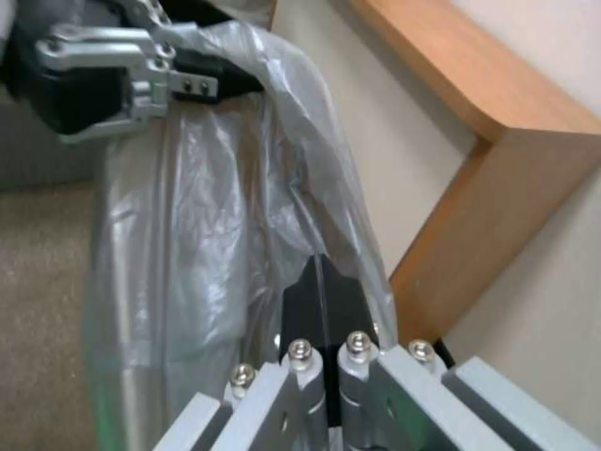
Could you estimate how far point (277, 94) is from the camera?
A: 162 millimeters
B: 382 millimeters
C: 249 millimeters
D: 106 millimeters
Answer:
A: 162 millimeters
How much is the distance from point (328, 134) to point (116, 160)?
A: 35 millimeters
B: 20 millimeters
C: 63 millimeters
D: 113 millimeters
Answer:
D: 113 millimeters
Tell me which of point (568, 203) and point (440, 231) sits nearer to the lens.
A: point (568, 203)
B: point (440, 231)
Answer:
B: point (440, 231)
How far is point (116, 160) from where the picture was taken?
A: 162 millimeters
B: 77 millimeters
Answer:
A: 162 millimeters
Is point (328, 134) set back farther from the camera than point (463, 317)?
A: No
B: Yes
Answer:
A: No
